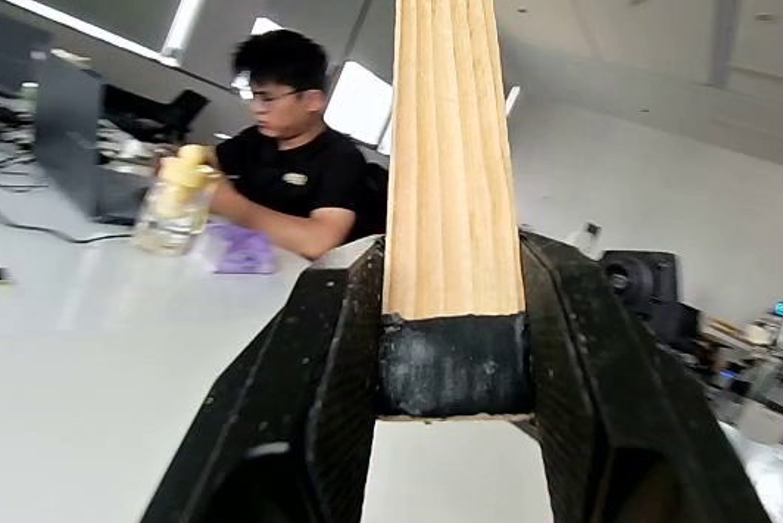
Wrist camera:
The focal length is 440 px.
Estimate the physical length of the bottle at pixel [171, 218] from the picture. I need it in centimeters. Tell me briefly.
Answer:
The estimate for the length of the bottle at pixel [171, 218] is 18.7 centimeters.
Let me know the depth of the bottle at pixel [171, 218]. I need it in centimeters. Tell me briefly.
Answer:
The bottle at pixel [171, 218] lies at roughly 74.5 centimeters from the camera.
